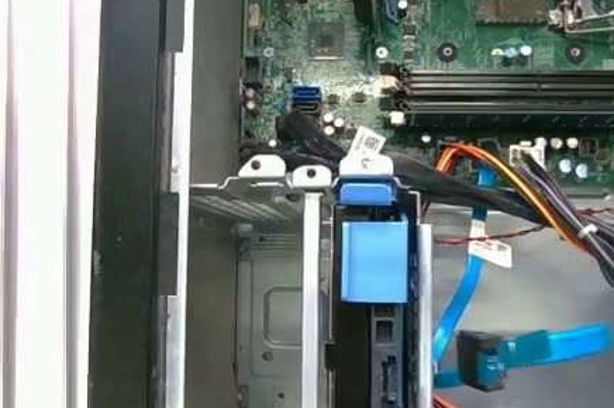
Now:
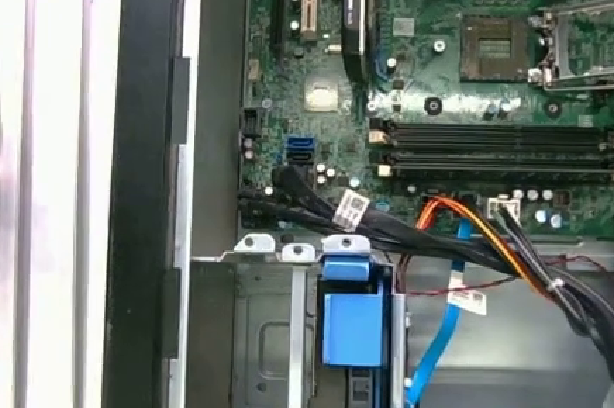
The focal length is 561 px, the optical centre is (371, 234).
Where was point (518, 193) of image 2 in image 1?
[541, 140]
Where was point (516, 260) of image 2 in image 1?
[544, 205]
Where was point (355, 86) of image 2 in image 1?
[363, 32]
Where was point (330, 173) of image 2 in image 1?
[338, 123]
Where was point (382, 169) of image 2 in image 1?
[394, 116]
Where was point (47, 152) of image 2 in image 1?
[34, 111]
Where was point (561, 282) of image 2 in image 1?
[593, 228]
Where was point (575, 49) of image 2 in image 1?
out of view
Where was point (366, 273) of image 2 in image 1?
[389, 197]
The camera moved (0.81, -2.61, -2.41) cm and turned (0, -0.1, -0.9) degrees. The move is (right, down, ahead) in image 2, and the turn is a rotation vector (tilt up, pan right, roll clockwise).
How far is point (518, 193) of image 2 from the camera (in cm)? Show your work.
Same point in image 1: (541, 140)
Lens distortion: small
Without the rotation = (541, 140) rotated by (0, 0.1, 0.9) degrees = (544, 143)
Shift in y = 143 − 193 = -50 px
Pixels from centre = 143 − 234 = -91 px
Depth = (focal length × move down − pixels from centre × move ahead) / shift = (561 × (-2.61) − (-91) × (-2.41)) / (-50) = (-1464.21 − 219.31) / (-50) = -1683.52 / (-50) = 33.7 cm
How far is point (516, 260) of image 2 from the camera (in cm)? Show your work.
Same point in image 1: (544, 205)
Lens distortion: small
Without the rotation = (544, 205) rotated by (0, 0.1, 0.9) degrees = (546, 208)
Shift in y = 208 − 260 = -52 px
Pixels from centre = 208 − 234 = -26 px
Depth = (focal length × move down − pixels from centre × move ahead) / shift = (561 × (-2.61) − (-26) × (-2.41)) / (-52) = (-1464.21 − 62.66) / (-52) = -1526.87 / (-52) = 29.4 cm
